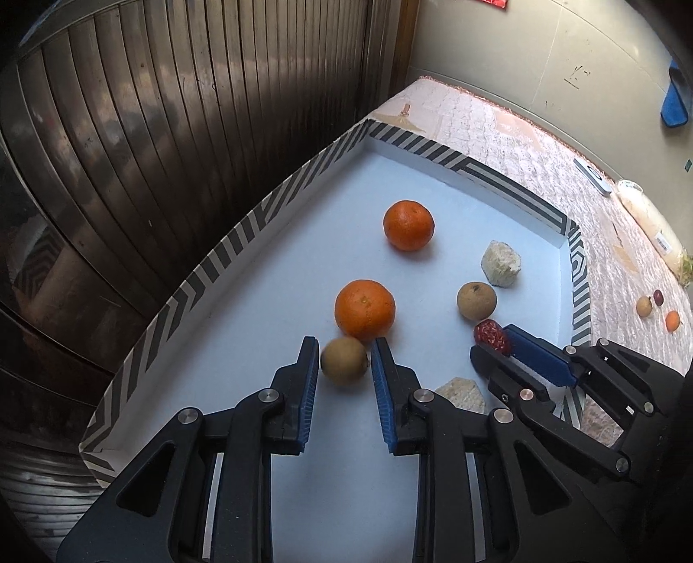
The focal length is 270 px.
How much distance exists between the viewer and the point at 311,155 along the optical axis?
0.449 m

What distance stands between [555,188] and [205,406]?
0.437m

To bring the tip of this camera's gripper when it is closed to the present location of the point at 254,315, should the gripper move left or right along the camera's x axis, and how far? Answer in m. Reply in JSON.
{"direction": "left", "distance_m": 0.051}

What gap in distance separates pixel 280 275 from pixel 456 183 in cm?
17.3

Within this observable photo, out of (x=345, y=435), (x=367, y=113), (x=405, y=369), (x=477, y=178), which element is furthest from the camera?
(x=367, y=113)

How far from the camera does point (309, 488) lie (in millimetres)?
101

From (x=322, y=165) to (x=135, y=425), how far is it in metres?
0.215

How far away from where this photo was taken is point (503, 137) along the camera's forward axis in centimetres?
31.8

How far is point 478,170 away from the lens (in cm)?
19.5

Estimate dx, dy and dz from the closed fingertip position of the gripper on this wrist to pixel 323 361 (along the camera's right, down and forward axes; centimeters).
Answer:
(-0.9, 0.0, -1.4)

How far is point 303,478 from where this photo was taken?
0.341 ft

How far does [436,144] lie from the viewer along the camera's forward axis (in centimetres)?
19.9

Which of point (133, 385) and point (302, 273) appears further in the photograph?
point (302, 273)

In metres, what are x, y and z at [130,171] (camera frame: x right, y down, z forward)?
(-0.176, -0.092, 0.153)

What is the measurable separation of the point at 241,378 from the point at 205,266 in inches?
2.43

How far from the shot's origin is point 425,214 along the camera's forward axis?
0.527 ft

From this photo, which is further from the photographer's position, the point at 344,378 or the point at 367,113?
the point at 367,113

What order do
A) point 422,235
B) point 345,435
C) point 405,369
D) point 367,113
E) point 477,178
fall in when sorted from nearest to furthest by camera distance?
point 405,369 → point 345,435 → point 422,235 → point 477,178 → point 367,113

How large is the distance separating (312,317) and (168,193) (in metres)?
0.192

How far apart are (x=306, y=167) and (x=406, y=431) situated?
0.162 meters

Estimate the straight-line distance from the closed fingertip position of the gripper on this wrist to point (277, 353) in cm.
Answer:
3.5

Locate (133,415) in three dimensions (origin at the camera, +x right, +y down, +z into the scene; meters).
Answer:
(-0.117, 0.074, 0.101)

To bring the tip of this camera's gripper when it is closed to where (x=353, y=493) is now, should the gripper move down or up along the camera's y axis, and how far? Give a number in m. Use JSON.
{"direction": "down", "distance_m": 0.068}

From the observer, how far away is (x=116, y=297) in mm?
178

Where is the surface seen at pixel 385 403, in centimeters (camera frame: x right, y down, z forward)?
(1.4, 3.9, 8.0)

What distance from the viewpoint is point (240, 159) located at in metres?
0.287

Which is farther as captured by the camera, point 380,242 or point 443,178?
point 443,178
